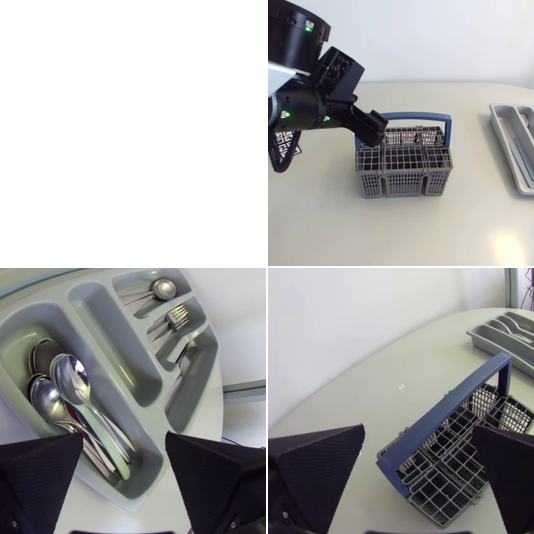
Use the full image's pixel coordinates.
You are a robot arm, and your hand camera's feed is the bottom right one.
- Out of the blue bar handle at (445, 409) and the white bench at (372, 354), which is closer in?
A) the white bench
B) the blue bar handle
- B
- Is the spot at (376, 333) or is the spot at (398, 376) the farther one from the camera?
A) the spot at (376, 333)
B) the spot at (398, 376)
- A
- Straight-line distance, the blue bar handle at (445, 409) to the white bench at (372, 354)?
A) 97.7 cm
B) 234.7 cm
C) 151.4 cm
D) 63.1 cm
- D
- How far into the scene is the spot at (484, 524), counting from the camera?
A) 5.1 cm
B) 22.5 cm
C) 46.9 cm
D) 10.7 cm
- B
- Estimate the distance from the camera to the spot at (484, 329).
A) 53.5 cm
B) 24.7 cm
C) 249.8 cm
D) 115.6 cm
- A
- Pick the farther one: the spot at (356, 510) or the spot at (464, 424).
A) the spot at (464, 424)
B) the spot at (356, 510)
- B
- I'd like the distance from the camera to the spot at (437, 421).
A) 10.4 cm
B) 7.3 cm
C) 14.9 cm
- C
